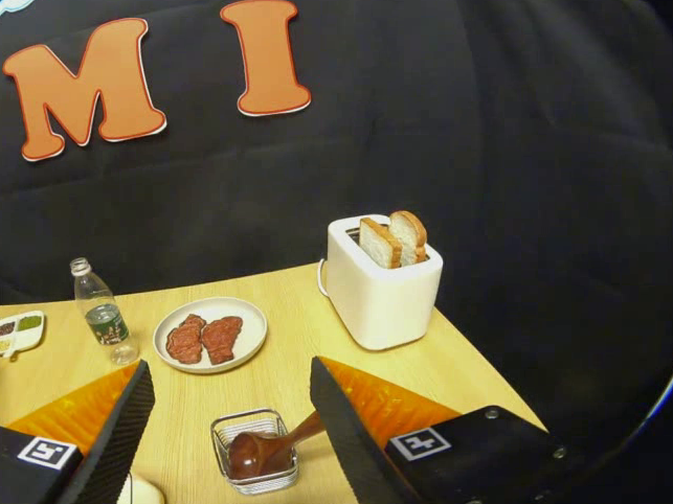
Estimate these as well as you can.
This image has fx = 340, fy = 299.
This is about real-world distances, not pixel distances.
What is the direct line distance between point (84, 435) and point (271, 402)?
16 inches
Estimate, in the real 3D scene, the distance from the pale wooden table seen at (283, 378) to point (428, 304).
10 inches
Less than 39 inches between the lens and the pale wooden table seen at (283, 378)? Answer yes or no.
Yes
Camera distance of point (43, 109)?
18 inches
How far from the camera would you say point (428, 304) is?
19 inches
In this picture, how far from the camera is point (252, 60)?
24 inches
